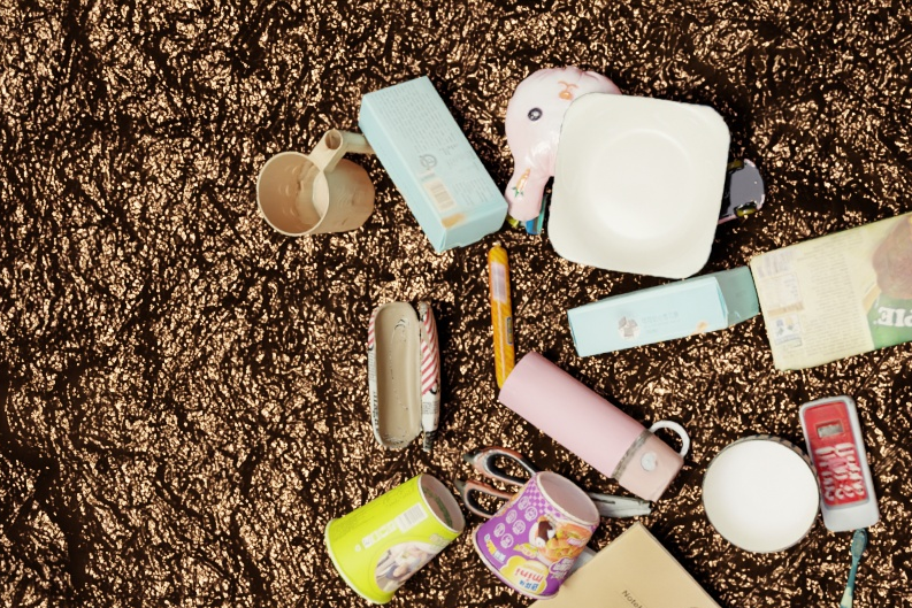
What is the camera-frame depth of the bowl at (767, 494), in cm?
105.7
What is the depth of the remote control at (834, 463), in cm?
105.4
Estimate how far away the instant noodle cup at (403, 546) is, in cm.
116.8
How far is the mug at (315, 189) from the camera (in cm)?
110.8
